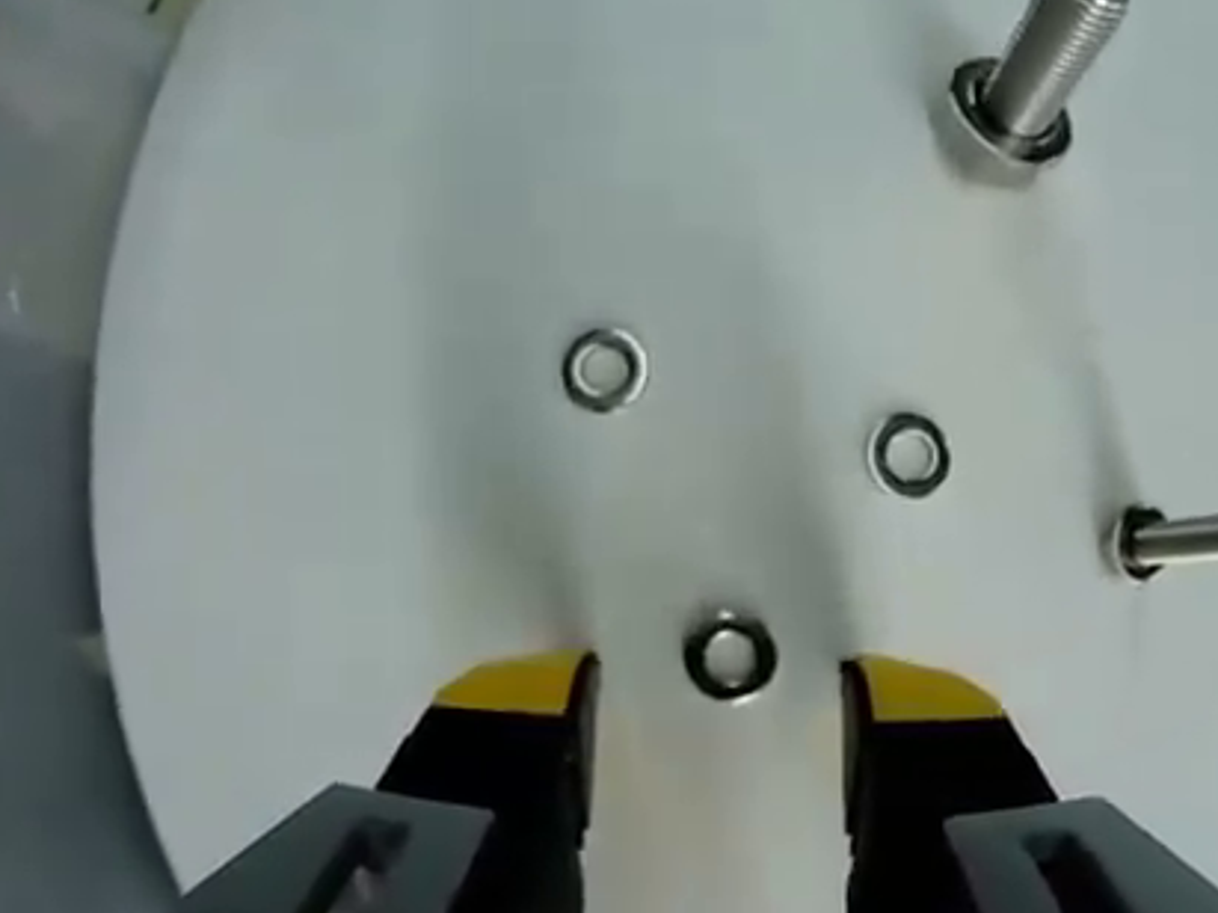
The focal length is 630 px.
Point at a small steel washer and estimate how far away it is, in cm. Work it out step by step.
Position in the image: (606, 339)
Opposite edges: (564, 370), (647, 370)
Size in pixels = 647 - 564 = 83 px
Real size ≈ 1.9 cm
Depth = focal length * real size / size in pixels = 630 * 1.9 / 83 = 14.4 cm
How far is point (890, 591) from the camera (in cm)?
12.5
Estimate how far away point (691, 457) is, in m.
0.133
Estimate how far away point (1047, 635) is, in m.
0.120
